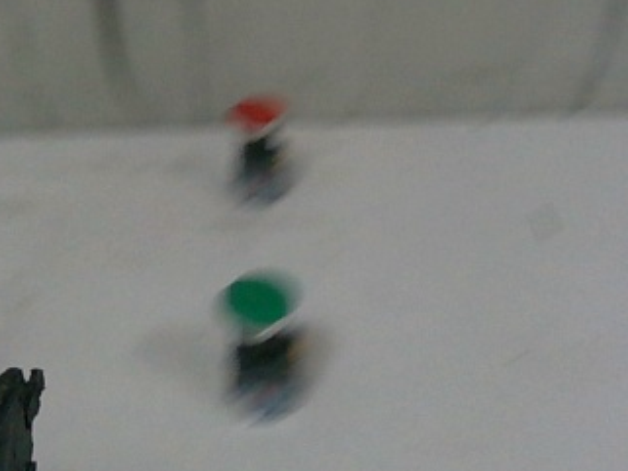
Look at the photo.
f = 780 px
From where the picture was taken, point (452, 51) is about 25.8 in away.
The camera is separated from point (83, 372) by 17.9 in.
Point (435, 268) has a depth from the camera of 20.7 in.
